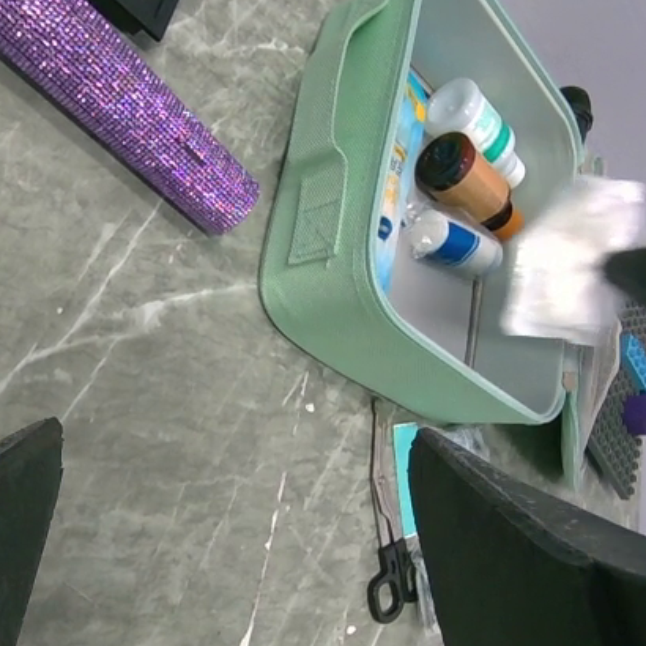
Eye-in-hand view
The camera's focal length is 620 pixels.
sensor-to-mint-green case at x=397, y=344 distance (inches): 12.6
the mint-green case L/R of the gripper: right
